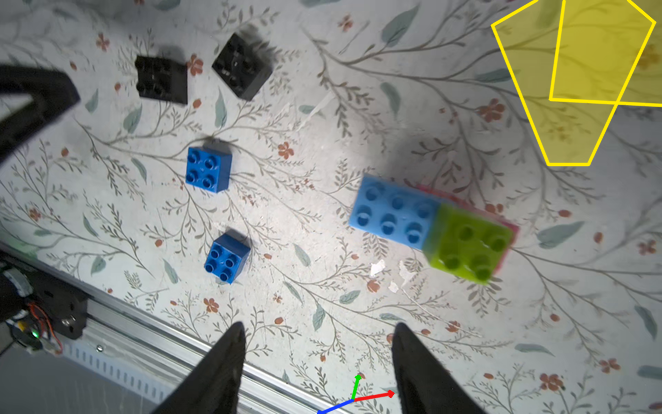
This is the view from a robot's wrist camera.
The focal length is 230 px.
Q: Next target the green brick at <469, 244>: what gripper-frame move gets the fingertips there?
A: Right by 7.7 centimetres, up by 1.6 centimetres, forward by 3.7 centimetres.
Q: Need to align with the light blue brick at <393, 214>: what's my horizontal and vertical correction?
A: Right by 4.4 centimetres, up by 1.8 centimetres.
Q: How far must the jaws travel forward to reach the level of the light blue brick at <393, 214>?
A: Approximately 6.3 centimetres.
